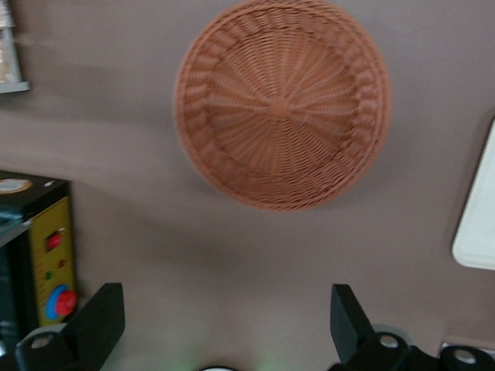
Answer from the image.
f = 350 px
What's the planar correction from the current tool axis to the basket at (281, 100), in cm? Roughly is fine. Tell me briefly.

Go 5 centimetres to the right and 10 centimetres up.

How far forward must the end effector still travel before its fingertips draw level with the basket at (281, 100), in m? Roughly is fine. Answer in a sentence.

The forward distance from the fingertips along the approach axis to the basket at (281, 100) is 0.38 metres.

